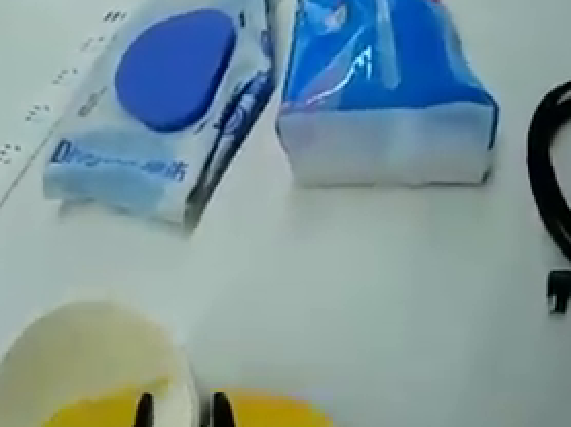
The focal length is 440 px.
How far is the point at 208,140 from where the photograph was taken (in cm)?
24.0

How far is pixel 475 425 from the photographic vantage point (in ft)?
0.510

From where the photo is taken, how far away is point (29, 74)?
0.345m

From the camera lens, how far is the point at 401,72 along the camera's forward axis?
0.178 metres

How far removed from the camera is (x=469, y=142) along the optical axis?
0.610 ft

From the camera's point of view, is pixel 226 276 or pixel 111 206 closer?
pixel 226 276

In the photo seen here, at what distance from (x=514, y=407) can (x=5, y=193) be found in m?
0.339

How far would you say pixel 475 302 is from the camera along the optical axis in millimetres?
181

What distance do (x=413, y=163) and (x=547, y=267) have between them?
3.35 inches

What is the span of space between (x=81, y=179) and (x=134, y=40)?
0.125 metres

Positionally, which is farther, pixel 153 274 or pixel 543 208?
pixel 153 274

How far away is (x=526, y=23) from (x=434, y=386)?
25.3 cm

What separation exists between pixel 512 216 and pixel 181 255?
0.561 feet

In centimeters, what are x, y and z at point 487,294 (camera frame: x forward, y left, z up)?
(18.2, -9.4, -3.7)

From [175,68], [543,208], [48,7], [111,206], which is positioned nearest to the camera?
[543,208]

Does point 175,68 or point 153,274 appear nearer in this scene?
point 153,274

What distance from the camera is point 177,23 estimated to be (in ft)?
0.961

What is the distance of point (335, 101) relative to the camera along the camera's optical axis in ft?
0.600

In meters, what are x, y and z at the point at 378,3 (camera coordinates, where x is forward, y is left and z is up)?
(0.190, -0.049, 0.099)

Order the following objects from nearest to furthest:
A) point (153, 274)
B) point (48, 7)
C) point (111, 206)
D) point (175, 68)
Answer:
point (153, 274), point (111, 206), point (175, 68), point (48, 7)

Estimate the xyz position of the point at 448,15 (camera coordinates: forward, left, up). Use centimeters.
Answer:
(27.1, -12.2, 13.5)

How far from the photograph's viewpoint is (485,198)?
20.5 cm
